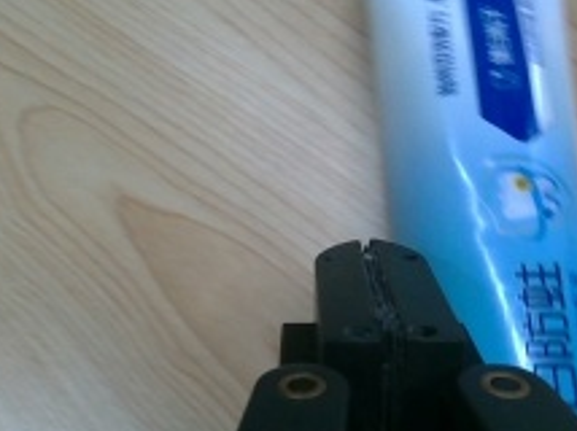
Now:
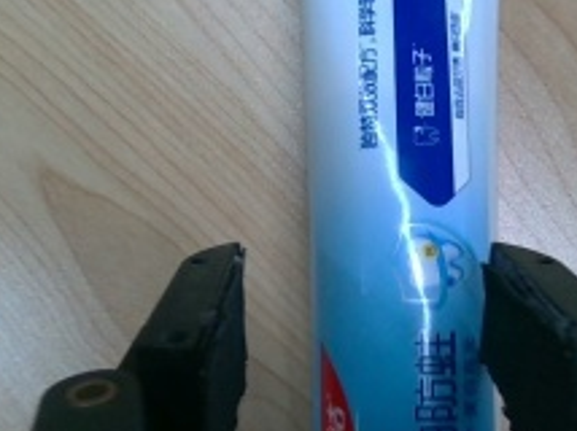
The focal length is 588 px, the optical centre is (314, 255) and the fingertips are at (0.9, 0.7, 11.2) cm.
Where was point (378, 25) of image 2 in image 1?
out of view
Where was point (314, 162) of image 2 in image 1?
[394, 119]
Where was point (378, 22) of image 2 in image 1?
out of view
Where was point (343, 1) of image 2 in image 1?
out of view
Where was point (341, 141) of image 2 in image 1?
[419, 92]
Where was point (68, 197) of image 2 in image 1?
[146, 220]
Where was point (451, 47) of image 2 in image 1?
[523, 4]
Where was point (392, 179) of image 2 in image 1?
[476, 120]
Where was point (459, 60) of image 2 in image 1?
[533, 15]
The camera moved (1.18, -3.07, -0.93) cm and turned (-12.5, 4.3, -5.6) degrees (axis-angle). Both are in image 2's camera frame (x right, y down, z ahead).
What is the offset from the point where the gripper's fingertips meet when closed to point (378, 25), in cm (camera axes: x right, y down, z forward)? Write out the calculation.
Match in image 1: out of view, so can't triangulate
Depth by eye ≈ 12.0 cm
Right of the camera = (x - centre x) * depth / focal length = (378 - 314) * 12.0 / 588 = 1.3 cm
Down from the camera = (y - centre y) * depth / focal length = (25 - 255) * 12.0 / 588 = -4.7 cm
From the fingertips = (right, down, depth) - fingertips = (1.3, -4.7, 12.0) - (0.9, 0.7, 11.2) = (0.4, -5.4, 0.8) cm
Would the fingertips close on that exact spot? no
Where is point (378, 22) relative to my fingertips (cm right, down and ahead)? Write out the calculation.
Match in image 1: out of view, so can't triangulate
Depth by eye ≈ 12.0 cm
Right of the camera = (x - centre x) * depth / focal length = (378 - 314) * 12.0 / 588 = 1.3 cm
Down from the camera = (y - centre y) * depth / focal length = (22 - 255) * 12.0 / 588 = -4.8 cm
From the fingertips = (right, down, depth) - fingertips = (1.3, -4.8, 12.0) - (0.9, 0.7, 11.2) = (0.4, -5.5, 0.8) cm
Would the fingertips close on that exact spot? no
